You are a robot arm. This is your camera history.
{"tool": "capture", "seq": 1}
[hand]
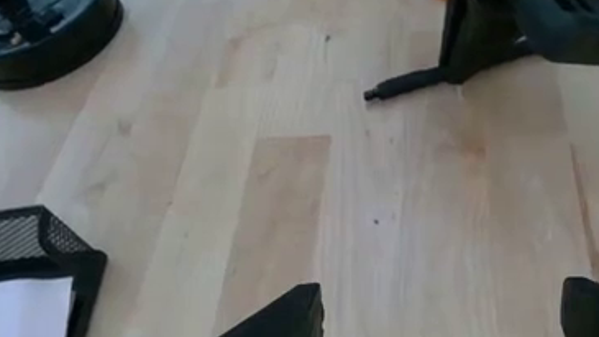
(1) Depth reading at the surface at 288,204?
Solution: 308mm
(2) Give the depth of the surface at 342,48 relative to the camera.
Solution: 380mm
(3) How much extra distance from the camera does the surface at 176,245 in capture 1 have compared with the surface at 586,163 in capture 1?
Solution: 45mm
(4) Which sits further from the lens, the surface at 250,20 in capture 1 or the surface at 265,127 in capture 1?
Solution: The surface at 250,20 in capture 1
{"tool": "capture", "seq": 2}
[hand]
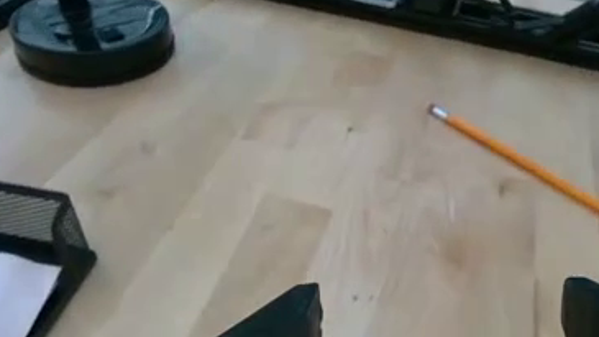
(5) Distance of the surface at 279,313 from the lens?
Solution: 90mm
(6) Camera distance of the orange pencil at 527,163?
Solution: 398mm
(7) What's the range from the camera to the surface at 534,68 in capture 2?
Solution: 516mm
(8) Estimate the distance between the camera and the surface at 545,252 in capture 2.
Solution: 334mm
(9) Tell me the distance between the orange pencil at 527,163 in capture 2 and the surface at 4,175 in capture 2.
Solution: 375mm
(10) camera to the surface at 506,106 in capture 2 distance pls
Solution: 464mm
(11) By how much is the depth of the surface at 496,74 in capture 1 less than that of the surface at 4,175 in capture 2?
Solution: 68mm
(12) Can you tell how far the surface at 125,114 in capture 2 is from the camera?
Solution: 446mm
